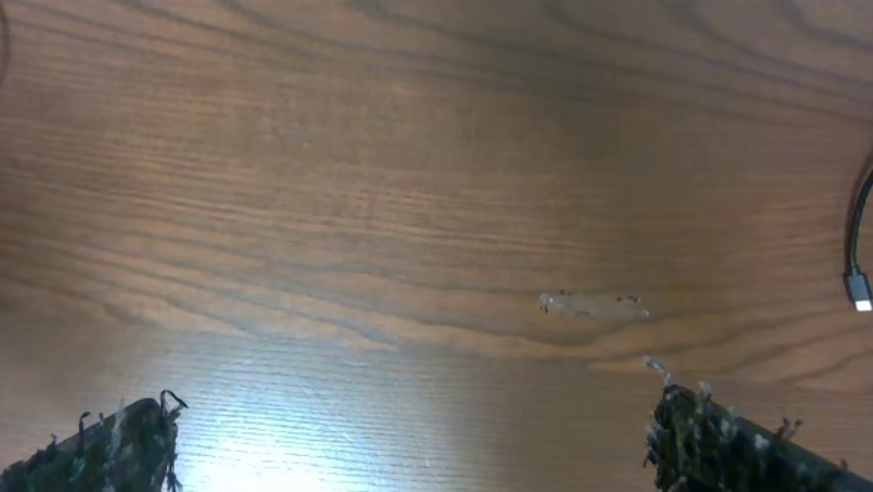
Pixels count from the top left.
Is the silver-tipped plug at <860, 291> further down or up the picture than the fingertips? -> In the picture, the silver-tipped plug at <860, 291> appears further up.
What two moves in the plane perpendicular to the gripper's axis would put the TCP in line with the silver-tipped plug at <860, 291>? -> The gripper should go 33.6 cm to the right and 9.1 cm down.
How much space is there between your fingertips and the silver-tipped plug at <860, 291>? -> My estimate: 42.4 cm.
